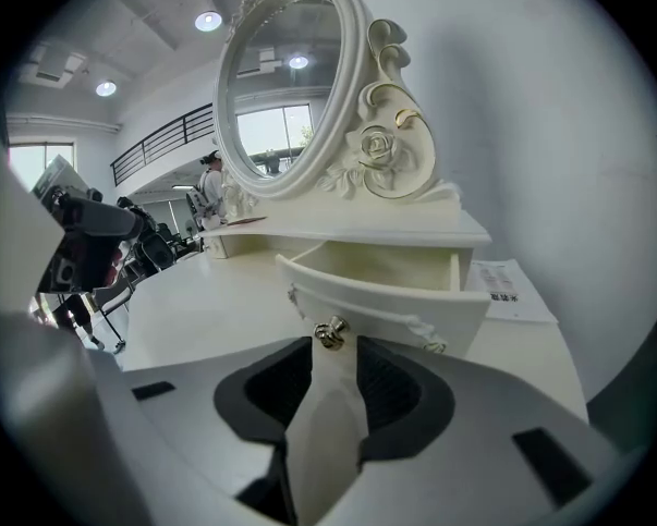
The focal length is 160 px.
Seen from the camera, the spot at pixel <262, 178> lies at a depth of 394 mm.
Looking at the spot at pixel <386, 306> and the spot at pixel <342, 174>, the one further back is the spot at pixel <342, 174>.
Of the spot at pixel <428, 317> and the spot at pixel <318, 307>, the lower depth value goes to the spot at pixel <428, 317>.
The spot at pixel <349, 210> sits 283 mm from the camera.
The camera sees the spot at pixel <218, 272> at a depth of 365 mm.
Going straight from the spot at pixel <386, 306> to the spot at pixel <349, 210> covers 222 mm.
